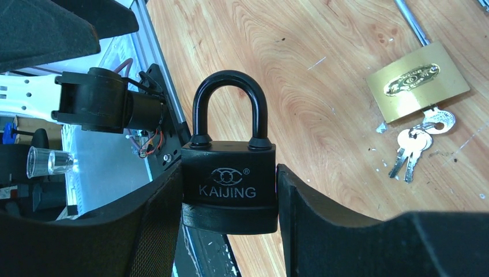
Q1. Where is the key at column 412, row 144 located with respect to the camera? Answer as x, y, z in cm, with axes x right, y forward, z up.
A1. (13.8, 20.0, -0.6)

